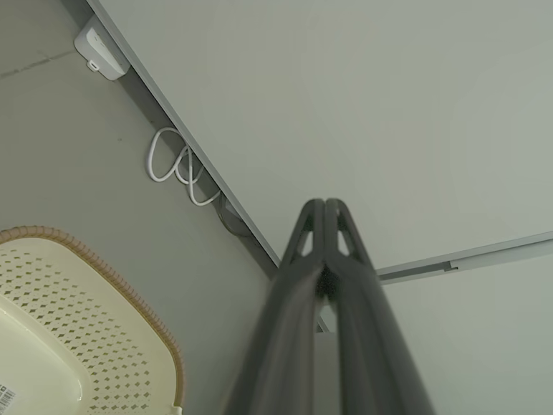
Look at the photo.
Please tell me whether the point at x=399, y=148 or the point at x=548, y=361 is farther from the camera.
the point at x=548, y=361
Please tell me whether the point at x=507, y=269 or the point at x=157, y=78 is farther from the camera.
the point at x=507, y=269
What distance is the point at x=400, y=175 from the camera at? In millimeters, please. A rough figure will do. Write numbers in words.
seven hundred three millimetres
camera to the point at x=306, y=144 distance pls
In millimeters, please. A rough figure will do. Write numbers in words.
seven hundred five millimetres
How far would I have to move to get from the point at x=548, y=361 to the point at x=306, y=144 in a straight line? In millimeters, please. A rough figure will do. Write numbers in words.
one thousand thirty-eight millimetres
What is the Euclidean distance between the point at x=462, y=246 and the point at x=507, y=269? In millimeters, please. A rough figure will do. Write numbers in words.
one hundred forty-three millimetres
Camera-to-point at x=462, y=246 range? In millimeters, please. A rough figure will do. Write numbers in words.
seven hundred eighty-nine millimetres
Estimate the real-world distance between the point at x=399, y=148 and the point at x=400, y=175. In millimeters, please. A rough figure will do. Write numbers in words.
sixty-four millimetres
